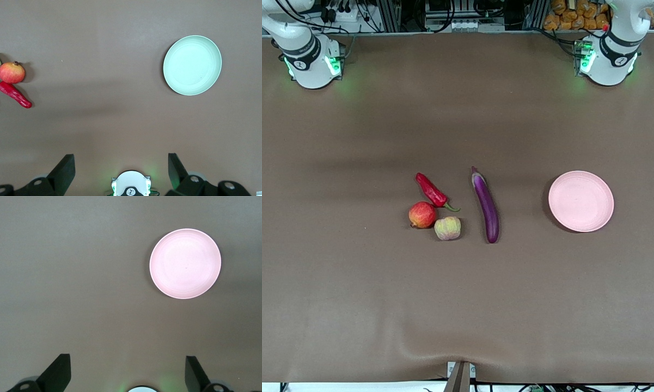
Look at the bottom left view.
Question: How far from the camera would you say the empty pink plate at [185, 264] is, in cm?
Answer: Roughly 55.3 centimetres.

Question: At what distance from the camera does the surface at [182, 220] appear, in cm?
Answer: 52.8 centimetres from the camera.

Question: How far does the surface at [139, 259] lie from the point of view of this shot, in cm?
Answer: 57.2 centimetres, roughly.

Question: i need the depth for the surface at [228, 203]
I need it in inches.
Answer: Its depth is about 19.8 inches.

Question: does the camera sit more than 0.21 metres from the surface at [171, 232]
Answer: Yes

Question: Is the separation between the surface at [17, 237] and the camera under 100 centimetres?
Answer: Yes

